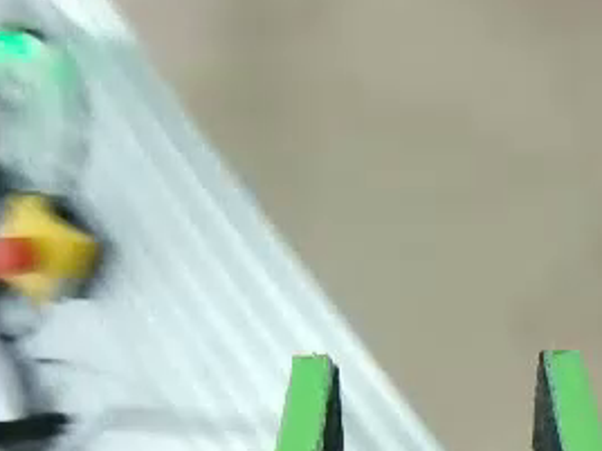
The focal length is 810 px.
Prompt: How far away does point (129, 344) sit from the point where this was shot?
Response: 0.744m.

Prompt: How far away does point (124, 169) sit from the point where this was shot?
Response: 0.751m.

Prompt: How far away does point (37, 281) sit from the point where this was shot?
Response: 0.721m.

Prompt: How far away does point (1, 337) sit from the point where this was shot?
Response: 0.830m.

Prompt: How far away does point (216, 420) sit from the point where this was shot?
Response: 0.689m.

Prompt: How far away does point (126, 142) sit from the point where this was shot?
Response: 0.750m.

